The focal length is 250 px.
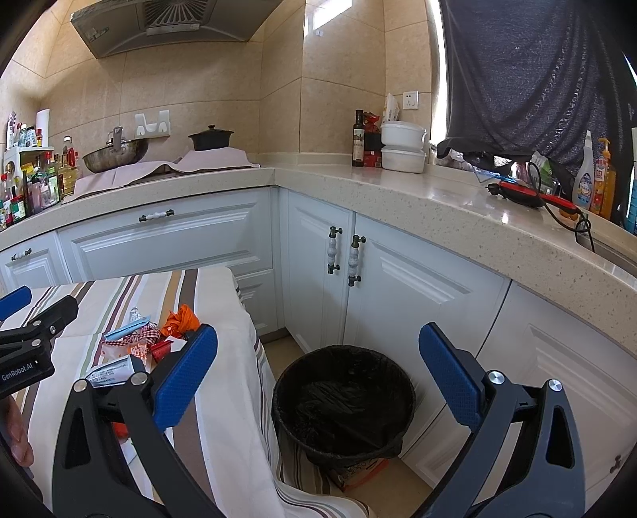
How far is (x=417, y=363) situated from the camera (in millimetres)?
429

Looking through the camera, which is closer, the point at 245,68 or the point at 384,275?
the point at 384,275

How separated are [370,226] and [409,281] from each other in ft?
0.45

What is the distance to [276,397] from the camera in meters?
0.40

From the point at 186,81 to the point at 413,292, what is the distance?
1.34 m

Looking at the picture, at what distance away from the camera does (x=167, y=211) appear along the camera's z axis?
62.7cm

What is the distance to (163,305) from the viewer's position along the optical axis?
360mm

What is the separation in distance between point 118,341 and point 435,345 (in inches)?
14.25

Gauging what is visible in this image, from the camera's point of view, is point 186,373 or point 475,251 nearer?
point 186,373

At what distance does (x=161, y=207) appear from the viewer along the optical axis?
24.52 inches

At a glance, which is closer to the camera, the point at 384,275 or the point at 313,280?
the point at 384,275

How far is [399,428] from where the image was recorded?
1.180ft

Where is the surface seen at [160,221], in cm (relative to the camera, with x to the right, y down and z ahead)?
(-48.9, -11.0, 63.8)

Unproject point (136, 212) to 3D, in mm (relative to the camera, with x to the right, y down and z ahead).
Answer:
(-549, -133, 582)

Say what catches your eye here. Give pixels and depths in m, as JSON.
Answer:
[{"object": "bin", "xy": [342, 398], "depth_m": 0.502}]

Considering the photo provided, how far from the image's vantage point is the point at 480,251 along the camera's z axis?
0.863 ft

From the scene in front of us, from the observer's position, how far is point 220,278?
459 mm

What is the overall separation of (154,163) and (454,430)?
1.08 meters
